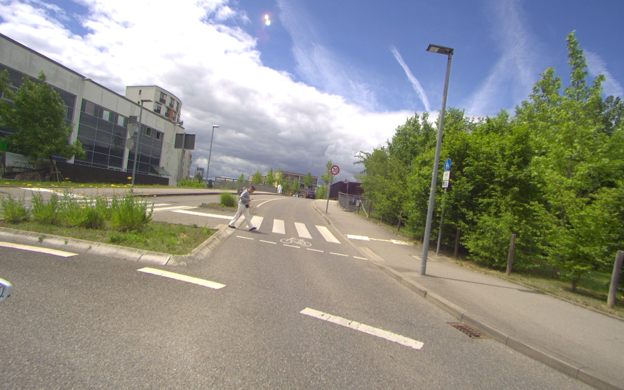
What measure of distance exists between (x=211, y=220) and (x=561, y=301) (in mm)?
10591

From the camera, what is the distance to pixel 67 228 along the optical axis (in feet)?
24.1

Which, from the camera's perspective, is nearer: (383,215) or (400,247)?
(400,247)

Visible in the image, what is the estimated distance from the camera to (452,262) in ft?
33.5

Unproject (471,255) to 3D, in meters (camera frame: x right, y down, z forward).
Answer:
(5.65, 1.77, 11.46)

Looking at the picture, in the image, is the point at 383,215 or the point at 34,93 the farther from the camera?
the point at 34,93

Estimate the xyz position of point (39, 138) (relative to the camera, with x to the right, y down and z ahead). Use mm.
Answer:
(-18369, -4215, 21515)

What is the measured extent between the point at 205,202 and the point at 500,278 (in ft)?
53.6

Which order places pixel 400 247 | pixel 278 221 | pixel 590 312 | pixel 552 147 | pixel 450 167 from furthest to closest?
pixel 278 221 → pixel 400 247 → pixel 450 167 → pixel 552 147 → pixel 590 312

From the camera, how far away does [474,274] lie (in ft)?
27.4

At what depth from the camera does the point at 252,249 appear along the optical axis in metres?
8.07

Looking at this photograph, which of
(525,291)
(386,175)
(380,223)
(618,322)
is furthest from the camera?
(386,175)

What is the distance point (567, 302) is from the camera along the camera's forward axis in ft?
20.6

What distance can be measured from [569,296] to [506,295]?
5.32 ft

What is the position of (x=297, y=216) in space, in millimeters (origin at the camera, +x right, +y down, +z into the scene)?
(-904, 684, 18083)

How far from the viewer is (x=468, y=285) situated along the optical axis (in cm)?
685

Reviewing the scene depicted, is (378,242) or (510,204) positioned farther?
(378,242)

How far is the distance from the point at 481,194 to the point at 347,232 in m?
5.67

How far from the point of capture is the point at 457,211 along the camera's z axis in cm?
1114

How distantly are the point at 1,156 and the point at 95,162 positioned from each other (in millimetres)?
16450

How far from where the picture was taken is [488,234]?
9.74m

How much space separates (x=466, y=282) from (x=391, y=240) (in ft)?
20.1

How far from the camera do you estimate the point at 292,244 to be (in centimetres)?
966
